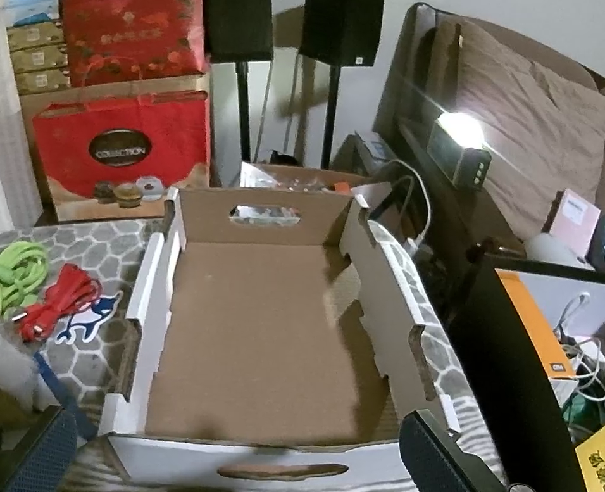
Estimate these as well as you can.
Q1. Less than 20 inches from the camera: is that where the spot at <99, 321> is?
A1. Yes

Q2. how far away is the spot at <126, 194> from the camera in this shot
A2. 70.5 centimeters

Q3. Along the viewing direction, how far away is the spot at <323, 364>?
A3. 27.9 centimeters

